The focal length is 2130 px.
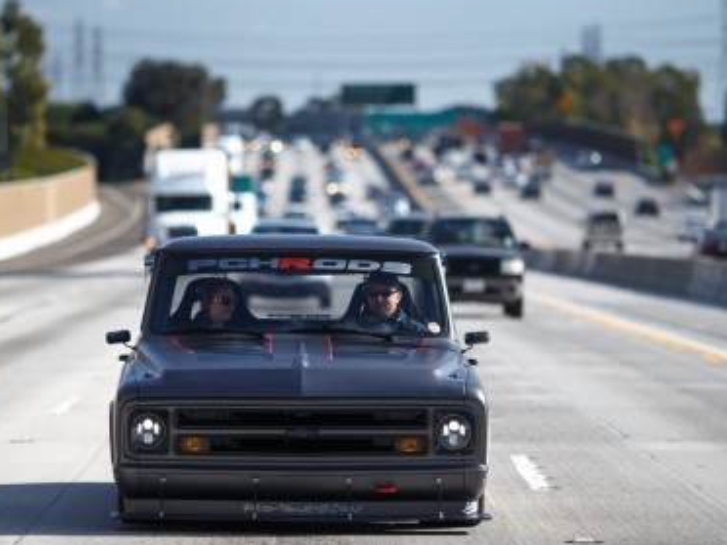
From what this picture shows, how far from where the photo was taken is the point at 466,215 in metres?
39.4

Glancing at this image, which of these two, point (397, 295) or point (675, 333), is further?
point (675, 333)

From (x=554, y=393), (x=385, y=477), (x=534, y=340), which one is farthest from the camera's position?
(x=534, y=340)

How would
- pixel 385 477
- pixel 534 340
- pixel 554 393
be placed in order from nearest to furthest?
1. pixel 385 477
2. pixel 554 393
3. pixel 534 340

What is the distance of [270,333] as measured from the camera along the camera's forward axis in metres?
12.2

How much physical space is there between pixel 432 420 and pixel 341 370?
1.85 feet

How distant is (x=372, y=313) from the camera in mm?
12459

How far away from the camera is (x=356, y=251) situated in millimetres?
12614

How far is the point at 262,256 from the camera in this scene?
12449mm

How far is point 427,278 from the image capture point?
12621 mm

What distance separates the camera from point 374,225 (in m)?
71.5

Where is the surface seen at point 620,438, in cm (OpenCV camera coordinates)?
(209, 135, 1747)

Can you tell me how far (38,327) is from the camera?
3450cm

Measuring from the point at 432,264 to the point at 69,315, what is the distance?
26.4 metres

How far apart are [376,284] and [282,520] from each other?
1.95 metres

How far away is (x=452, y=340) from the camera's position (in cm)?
1234

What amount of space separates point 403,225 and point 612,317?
242 inches

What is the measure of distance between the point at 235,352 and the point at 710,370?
15069 millimetres

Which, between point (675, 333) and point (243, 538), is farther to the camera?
point (675, 333)

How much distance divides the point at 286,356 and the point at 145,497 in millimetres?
1100

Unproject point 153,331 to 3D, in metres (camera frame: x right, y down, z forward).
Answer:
(-1.22, 0.34, 12.34)

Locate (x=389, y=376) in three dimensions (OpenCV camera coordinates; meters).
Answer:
(0.14, 0.54, 11.16)

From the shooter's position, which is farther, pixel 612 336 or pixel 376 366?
pixel 612 336
